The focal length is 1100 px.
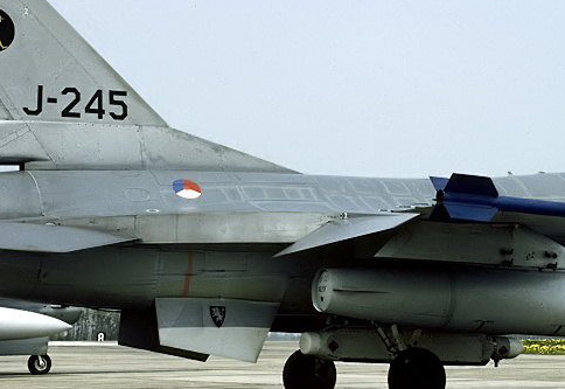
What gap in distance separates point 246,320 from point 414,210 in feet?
7.77

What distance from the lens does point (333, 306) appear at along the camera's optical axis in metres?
11.9

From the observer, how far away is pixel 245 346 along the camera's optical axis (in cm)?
1225

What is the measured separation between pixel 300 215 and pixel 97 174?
7.27ft

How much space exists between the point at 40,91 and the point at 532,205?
210 inches

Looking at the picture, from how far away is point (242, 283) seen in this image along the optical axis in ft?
40.3

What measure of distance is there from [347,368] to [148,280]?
15.6 metres

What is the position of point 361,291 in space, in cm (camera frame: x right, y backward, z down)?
(85, -1185, 104)

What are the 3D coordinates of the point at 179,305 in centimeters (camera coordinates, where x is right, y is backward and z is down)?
(-111, -1210, 120)

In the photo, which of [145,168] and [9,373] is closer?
[145,168]

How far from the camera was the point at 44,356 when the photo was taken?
26.6m

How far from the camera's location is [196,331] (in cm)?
1209

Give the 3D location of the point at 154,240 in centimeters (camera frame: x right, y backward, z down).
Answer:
(-131, -1162, 47)

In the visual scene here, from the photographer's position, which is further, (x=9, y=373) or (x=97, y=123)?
(x=9, y=373)

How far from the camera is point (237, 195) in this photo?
40.2ft

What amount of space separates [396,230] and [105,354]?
129 ft

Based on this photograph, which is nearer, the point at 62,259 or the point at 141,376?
the point at 62,259

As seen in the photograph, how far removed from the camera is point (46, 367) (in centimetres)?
2671

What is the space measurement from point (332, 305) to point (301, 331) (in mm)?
2181

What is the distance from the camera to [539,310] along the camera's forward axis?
1204 centimetres

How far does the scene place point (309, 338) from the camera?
13069 mm
